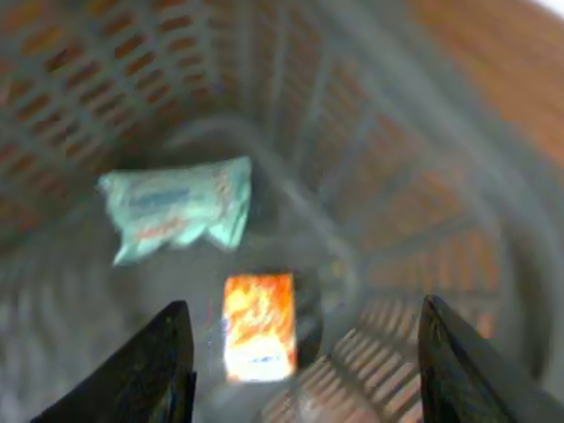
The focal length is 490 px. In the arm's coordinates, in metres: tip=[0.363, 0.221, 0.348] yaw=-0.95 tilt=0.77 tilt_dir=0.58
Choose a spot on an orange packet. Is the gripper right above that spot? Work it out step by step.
Orange packet: pixel (260, 324)
Where the gripper would land: (291, 316)
Gap right in the picture ≈ -0.024 m
Gap up in the picture ≈ -0.006 m
Picture right, in the arm's axes = (cos(yaw), sin(yaw)) = (cos(-0.95), sin(-0.95)) = (0.582, -0.813)
Picture up, in the arm's axes = (-sin(yaw), cos(yaw)) = (0.813, 0.582)
Move = gap right × picture right + gap up × picture up = -0.024 × (0.582, -0.813) + (-0.006) × (0.813, 0.582) = (-0.019, 0.016) m
Target = tip + move = (0.363, 0.221) + (-0.019, 0.016) = (0.344, 0.237) m
Length of the move = √((-0.019)² + 0.016²) = 0.025 m
Lined up (within 0.02 m)? 0.025 ≥ 0.02, so no
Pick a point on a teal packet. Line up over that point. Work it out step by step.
Teal packet: pixel (180, 207)
Where the gripper would land: (291, 316)
Gap right in the picture ≈ -0.091 m
Gap up in the picture ≈ 0.082 m
Picture right, in the arm's axes = (cos(yaw), sin(yaw)) = (cos(-0.95), sin(-0.95)) = (0.582, -0.813)
Picture up, in the arm's axes = (-sin(yaw), cos(yaw)) = (0.813, 0.582)
Move = gap right × picture right + gap up × picture up = -0.091 × (0.582, -0.813) + 0.082 × (0.813, 0.582) = (0.014, 0.122) m
Target = tip + move = (0.363, 0.221) + (0.014, 0.122) = (0.377, 0.343) m
Length of the move = √(0.014² + 0.122²) = 0.123 m
Lined up before moving (within 0.02 m)? 0.123 ≥ 0.02, so no
